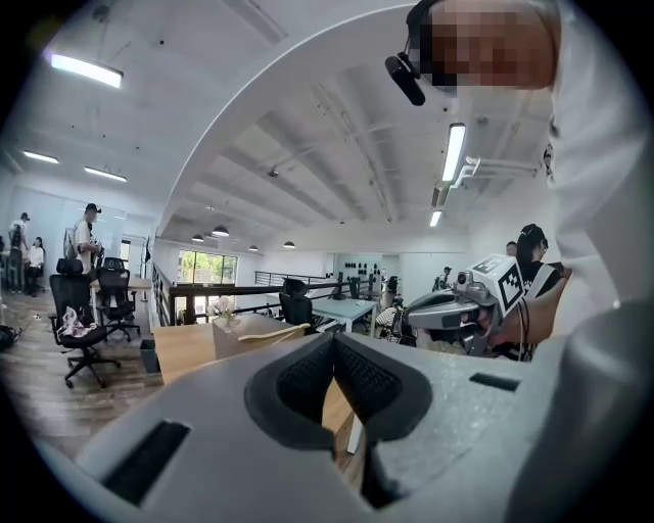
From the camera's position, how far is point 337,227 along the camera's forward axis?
6.28m

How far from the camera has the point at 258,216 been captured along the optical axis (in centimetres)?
596.8

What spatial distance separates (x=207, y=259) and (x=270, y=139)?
566.3cm

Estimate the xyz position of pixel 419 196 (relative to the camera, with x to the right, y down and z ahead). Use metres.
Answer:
(2.552, -1.737, 3.778)

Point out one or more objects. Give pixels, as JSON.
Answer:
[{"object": "container", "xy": [243, 334]}]

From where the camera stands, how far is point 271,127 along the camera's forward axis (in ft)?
6.79

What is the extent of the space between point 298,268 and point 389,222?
4.02 m

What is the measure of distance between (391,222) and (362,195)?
1.85 meters

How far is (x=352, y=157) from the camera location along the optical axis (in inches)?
115.59

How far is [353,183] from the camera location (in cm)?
394.8

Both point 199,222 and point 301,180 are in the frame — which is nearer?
point 301,180

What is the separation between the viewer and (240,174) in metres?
3.53

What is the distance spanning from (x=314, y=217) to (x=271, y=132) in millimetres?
4436

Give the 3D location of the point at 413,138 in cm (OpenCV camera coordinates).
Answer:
(141.9, -200.9, 198.8)

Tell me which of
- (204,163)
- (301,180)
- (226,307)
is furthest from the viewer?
(301,180)

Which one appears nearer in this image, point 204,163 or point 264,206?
point 204,163

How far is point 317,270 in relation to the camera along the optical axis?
5982 mm

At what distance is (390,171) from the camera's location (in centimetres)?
299.8
